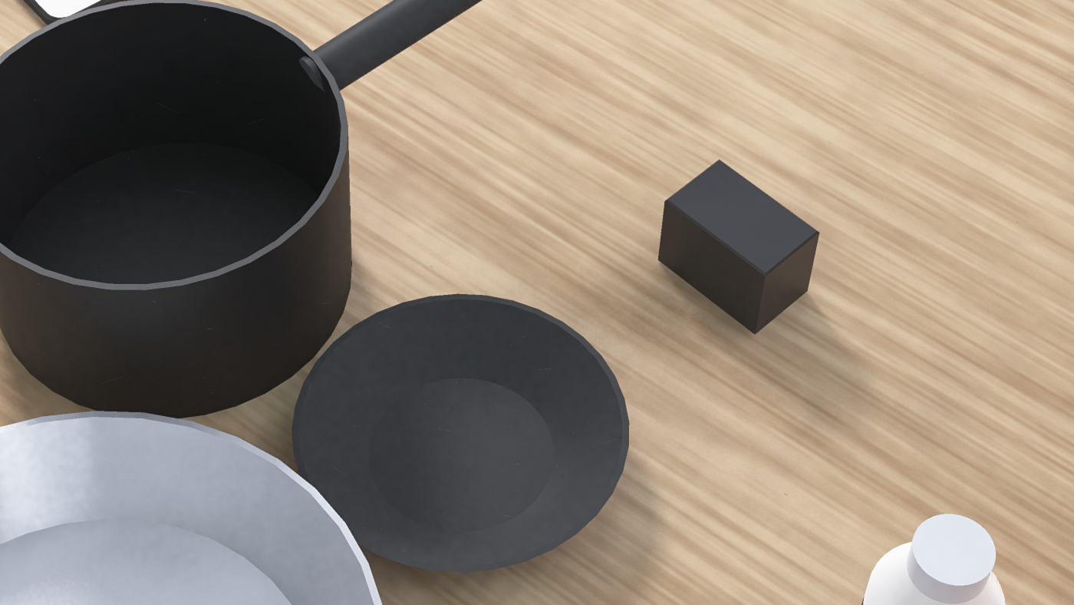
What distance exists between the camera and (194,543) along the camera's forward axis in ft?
2.847

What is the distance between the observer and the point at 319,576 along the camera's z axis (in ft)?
2.746

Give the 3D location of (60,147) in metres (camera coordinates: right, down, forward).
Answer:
(-0.225, -0.073, 0.976)

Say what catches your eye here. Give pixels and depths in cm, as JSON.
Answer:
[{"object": "plate", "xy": [462, 432], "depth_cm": 90.6}]

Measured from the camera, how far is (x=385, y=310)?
921 millimetres

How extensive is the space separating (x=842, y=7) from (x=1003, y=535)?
12.82 inches

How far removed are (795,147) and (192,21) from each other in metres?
0.300

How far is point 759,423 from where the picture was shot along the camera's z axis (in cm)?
91.8

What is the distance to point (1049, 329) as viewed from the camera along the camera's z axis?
0.955 metres

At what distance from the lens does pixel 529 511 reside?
880 millimetres

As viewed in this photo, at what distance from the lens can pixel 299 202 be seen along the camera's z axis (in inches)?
38.82

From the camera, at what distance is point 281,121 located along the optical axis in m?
0.975

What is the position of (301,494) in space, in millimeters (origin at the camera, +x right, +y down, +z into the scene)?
(-96, 78, 839)

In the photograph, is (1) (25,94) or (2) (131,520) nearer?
(2) (131,520)

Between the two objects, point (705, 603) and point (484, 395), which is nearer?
point (705, 603)

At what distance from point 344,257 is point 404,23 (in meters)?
0.109

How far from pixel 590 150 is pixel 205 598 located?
304 mm

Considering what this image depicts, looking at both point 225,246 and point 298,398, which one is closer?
point 298,398
